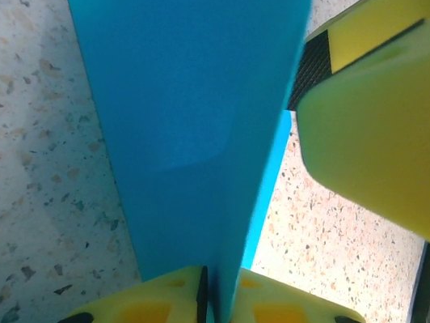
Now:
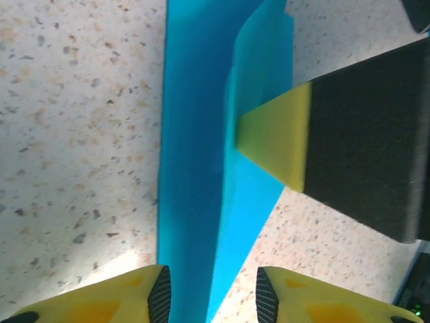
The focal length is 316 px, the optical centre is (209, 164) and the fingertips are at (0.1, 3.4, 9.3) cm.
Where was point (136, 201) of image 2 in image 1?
[87, 231]
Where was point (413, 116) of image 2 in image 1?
out of view
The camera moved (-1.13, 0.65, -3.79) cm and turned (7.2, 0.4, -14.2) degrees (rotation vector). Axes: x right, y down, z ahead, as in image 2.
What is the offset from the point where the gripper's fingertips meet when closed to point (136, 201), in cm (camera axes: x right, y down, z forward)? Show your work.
Match in image 1: (87, 231)
Lens distortion: small
Without the rotation = (87, 231) rotated by (-7.2, -0.4, 14.2) degrees = (63, 240)
Disparity in x = 63 − 136 = -73 px
Pixels from centre = 63 − 209 = -146 px
Depth = (focal length × move right − pixels from centre × move ahead) ÷ disparity = (316 × (-1.13) − (-146) × (-3.79)) ÷ (-73) = (-357.08 − 553.34) ÷ (-73) = -910.42 ÷ (-73) = 12.5 cm
Right of the camera = (x − centre x) × depth ÷ focal length = (136 − 209) × 12.5 ÷ 316 = -2.9 cm
Down from the camera = (y − centre y) × depth ÷ focal length = (201 − 164) × 12.5 ÷ 316 = 1.5 cm
Offset = (right, down, depth) − fingertips = (-2.9, 1.5, 12.5) − (0.1, 3.4, 9.3) = (-3.0, -1.9, 3.2) cm
Between the fingers? no
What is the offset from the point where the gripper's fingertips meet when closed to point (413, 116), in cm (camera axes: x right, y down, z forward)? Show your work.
Match in image 1: out of view, so can't triangulate
Depth ≈ 8.2 cm
Right of the camera = (x − centre x) × depth ÷ focal length = (413 − 209) × 8.2 ÷ 316 = 5.3 cm
Down from the camera = (y − centre y) × depth ÷ focal length = (116 − 164) × 8.2 ÷ 316 = -1.2 cm
Offset = (right, down, depth) − fingertips = (5.3, -1.2, 8.2) − (0.1, 3.4, 9.3) = (5.2, -4.6, -1.1) cm
Between the fingers? no
